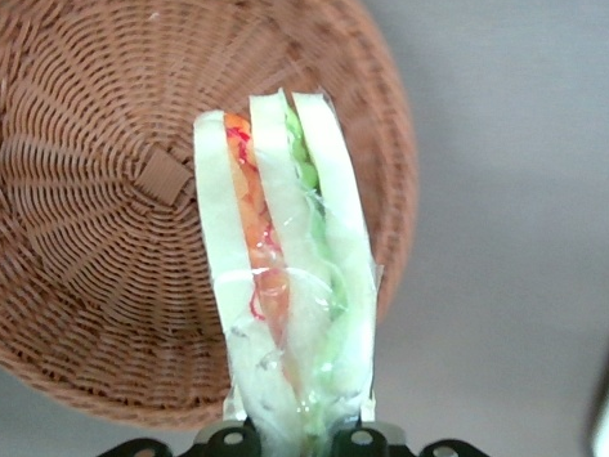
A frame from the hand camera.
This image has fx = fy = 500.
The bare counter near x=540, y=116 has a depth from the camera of 28.5 cm.
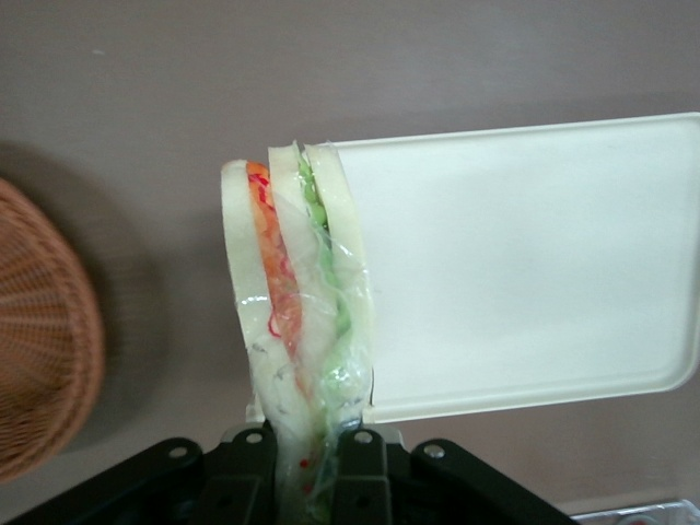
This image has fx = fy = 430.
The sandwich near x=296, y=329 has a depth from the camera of 12.5 cm.
